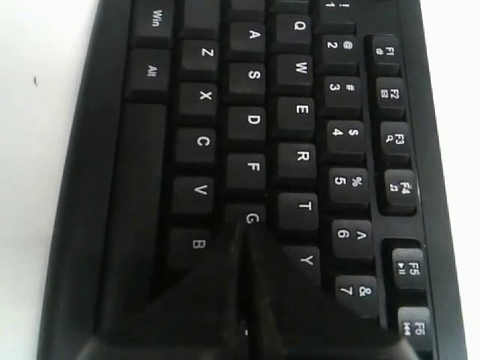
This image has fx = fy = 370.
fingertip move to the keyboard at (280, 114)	right: 1.5cm, up: 4.2cm, forward: 4.0cm
